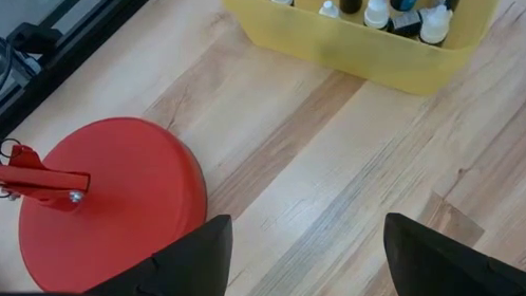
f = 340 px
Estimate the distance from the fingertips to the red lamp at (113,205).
Approx. 18.9 cm.
